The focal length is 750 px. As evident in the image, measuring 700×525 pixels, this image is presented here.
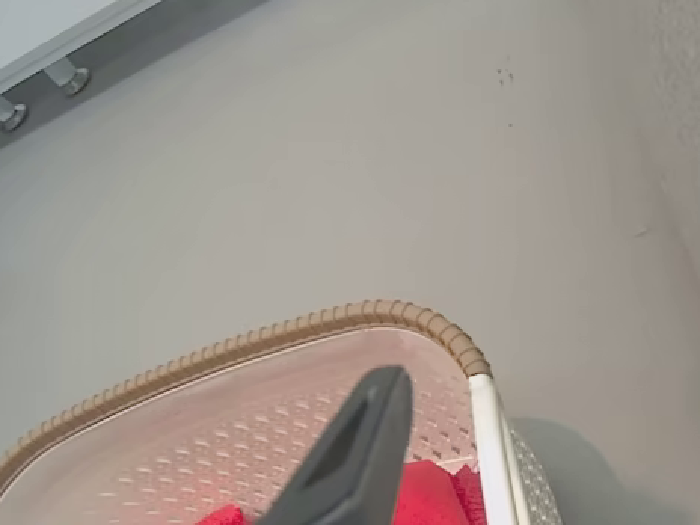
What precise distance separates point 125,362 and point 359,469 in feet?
1.955

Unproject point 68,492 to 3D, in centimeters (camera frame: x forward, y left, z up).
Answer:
(42.3, 14.6, -12.3)

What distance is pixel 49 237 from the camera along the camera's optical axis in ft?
2.647

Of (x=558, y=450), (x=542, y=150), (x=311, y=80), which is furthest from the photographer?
(x=311, y=80)

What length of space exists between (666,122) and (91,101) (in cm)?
80.8

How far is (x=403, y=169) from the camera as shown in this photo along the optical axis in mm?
593

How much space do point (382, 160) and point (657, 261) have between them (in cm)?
25.3

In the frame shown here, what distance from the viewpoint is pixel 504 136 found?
1.818ft

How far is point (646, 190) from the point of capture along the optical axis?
1.511 feet

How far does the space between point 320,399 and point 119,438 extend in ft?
0.350

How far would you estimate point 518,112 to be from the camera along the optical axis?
55.7cm

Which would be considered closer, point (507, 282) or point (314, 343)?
point (314, 343)

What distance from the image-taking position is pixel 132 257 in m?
0.720

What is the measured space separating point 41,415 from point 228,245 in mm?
211

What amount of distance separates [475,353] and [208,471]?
0.690 feet

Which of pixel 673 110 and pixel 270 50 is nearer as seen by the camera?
pixel 673 110

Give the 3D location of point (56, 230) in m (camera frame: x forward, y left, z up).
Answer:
(0.807, 0.278, 0.029)

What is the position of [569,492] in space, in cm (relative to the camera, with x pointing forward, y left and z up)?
(39.2, -12.1, -12.9)

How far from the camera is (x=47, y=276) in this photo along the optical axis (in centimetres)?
77.4

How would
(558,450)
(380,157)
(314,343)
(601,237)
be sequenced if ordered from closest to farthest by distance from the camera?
(314,343), (558,450), (601,237), (380,157)

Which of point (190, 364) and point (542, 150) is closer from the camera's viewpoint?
point (190, 364)

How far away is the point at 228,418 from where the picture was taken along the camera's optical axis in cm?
40.4

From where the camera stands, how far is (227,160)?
2.357 ft
